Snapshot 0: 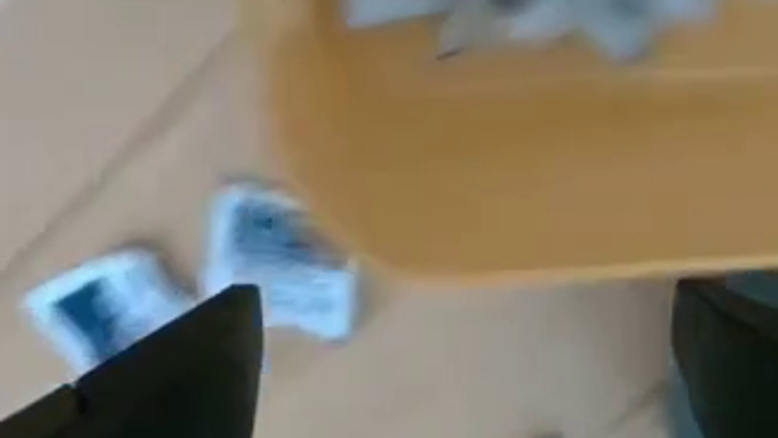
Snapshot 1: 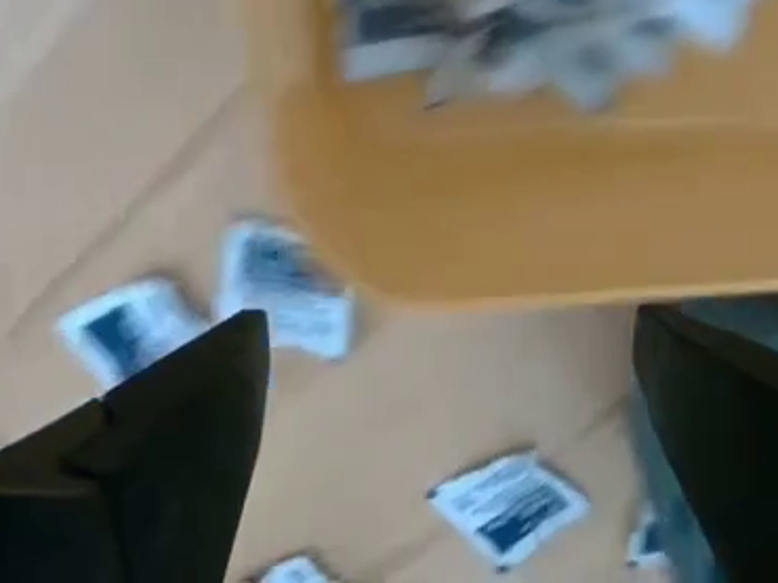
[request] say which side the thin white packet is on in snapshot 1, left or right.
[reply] left
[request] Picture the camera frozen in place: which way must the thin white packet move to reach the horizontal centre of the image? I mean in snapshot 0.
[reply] right
